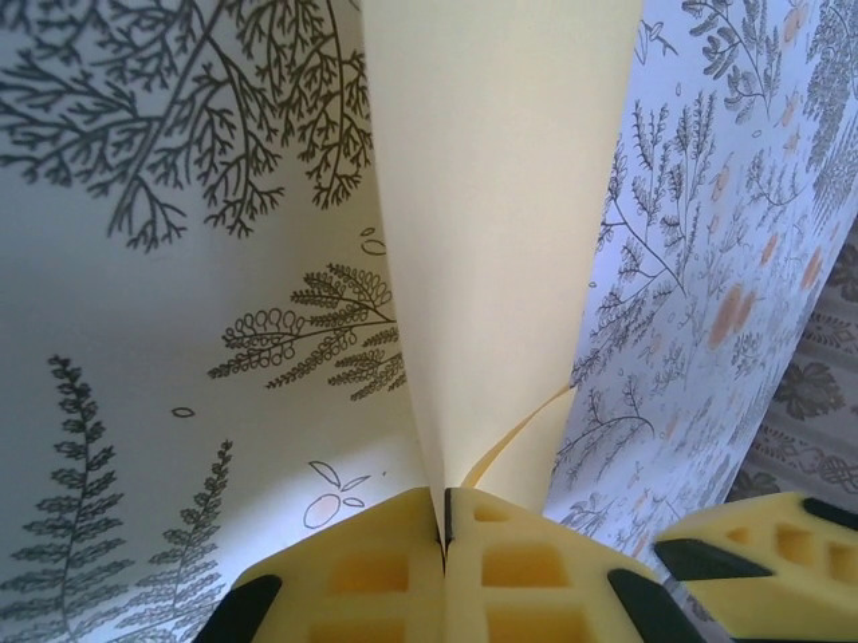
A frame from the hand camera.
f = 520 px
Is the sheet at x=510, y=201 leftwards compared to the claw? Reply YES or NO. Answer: NO
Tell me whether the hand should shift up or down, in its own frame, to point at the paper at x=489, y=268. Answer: up
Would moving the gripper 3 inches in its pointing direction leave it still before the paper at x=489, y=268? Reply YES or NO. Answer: NO
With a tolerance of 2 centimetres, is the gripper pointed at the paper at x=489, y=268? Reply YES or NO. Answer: NO
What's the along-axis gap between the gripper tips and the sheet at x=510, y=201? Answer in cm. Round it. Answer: 3 centimetres
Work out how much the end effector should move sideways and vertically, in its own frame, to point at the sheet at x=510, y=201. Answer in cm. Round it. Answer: right: 1 centimetre; up: 5 centimetres
